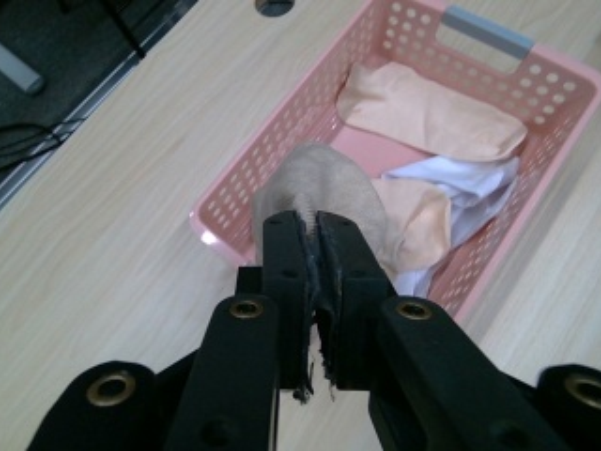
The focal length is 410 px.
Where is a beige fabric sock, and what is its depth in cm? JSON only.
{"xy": [414, 202], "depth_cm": 35.3}
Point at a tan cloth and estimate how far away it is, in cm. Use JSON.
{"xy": [397, 106], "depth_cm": 41.9}
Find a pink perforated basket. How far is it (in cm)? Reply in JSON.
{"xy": [549, 93], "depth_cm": 35.4}
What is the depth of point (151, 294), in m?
0.396
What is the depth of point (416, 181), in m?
0.355
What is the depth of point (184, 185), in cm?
42.8
